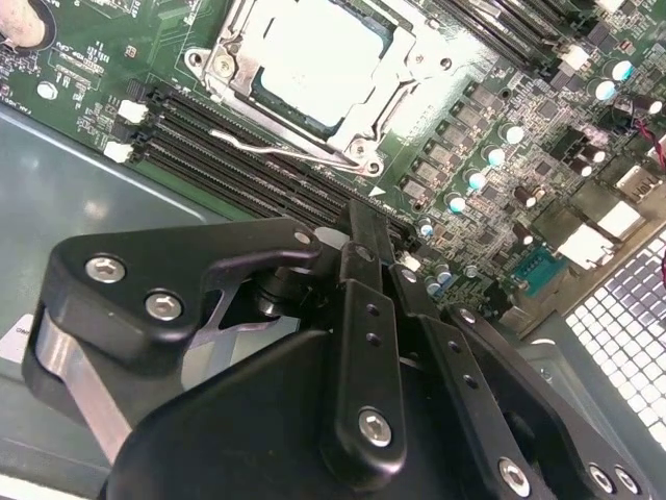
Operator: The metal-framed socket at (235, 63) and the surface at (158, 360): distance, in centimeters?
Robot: about 15 cm
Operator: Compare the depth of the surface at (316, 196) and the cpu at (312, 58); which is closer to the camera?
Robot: the cpu at (312, 58)
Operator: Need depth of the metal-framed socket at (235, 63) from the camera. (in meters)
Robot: about 0.18 m
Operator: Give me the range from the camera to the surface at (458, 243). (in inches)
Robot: about 9 in
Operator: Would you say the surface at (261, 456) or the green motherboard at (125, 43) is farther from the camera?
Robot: the green motherboard at (125, 43)
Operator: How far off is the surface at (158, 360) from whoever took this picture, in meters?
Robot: about 0.07 m
